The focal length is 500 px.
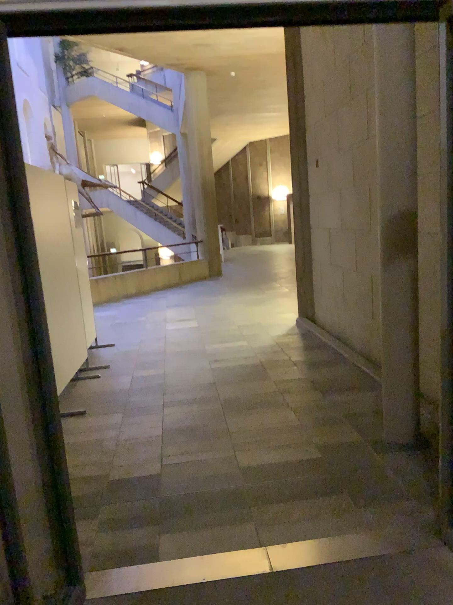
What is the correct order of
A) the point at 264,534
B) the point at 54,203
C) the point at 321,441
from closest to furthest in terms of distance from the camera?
the point at 264,534 < the point at 321,441 < the point at 54,203

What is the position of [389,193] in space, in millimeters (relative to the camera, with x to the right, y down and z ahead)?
(933, -580, 2863)

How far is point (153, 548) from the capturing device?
7.32ft

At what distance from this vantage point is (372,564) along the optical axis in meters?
2.04

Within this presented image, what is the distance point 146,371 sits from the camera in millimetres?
4902

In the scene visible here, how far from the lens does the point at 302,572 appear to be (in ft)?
6.66

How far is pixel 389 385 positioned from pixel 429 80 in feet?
6.21

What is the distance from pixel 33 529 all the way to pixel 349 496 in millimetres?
1527

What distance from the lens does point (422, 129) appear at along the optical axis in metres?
3.11

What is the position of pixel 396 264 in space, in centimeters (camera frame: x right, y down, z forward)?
(98, -18, 290)

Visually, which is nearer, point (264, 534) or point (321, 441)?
point (264, 534)

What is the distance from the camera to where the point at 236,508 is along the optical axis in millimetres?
2496

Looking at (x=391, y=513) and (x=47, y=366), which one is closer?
(x=47, y=366)

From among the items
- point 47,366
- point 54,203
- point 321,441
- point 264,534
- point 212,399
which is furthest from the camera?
point 54,203

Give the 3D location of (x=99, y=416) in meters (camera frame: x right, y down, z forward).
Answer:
(-0.97, 0.92, 3.85)

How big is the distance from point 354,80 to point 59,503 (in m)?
4.22

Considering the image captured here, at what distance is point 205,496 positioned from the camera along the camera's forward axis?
2.62 m

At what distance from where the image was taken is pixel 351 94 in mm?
4645

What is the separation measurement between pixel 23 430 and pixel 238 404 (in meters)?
2.21

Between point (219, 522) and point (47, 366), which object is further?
point (219, 522)

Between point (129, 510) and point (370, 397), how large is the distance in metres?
2.03

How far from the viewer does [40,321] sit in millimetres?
1861

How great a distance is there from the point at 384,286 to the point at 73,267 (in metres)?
2.82
